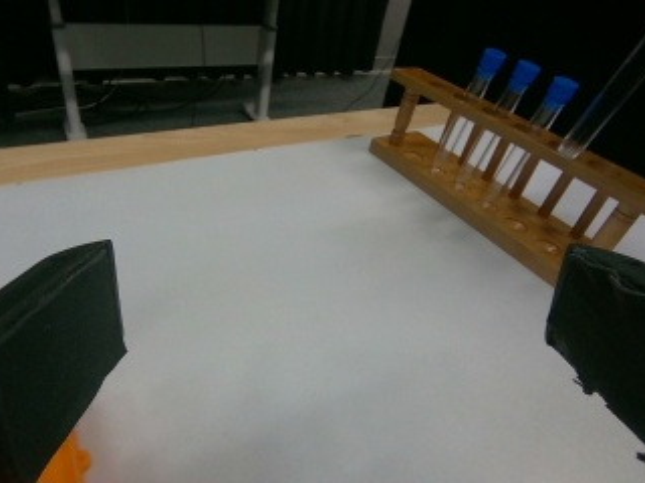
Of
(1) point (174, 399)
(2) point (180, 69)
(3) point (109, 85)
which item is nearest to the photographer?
(1) point (174, 399)

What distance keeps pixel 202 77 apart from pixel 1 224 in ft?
6.914

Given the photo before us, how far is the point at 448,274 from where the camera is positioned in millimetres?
323

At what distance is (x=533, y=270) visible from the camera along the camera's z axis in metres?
0.344

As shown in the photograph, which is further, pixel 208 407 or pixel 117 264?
pixel 117 264

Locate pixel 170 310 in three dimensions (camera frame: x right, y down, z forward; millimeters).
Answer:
(-89, 41, 249)

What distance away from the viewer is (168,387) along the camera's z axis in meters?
0.212

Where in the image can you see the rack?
[521, 172]

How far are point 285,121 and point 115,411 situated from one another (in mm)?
405

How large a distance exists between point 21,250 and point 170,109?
1779mm

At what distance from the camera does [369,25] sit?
2548 mm

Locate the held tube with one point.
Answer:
(615,85)

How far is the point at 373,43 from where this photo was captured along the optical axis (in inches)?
104.20

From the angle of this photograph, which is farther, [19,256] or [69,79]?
[69,79]

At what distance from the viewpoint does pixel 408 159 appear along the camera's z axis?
0.425 meters

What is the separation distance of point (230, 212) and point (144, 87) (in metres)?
1.969

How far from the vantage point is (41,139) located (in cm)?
152.5

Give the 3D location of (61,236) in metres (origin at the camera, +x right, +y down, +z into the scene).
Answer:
(-0.173, -0.003, 0.278)

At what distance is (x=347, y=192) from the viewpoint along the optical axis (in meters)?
0.387
